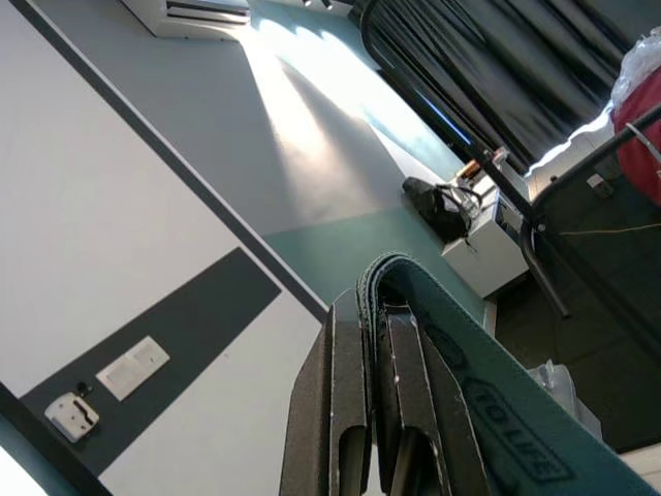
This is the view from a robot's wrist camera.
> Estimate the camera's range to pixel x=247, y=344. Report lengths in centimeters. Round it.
113
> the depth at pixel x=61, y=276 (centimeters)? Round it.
92
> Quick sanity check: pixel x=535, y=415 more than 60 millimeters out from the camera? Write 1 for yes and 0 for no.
1
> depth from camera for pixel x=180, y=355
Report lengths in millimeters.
987
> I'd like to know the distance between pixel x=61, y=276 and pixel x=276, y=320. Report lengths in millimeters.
561
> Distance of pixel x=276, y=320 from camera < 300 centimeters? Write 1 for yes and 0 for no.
1
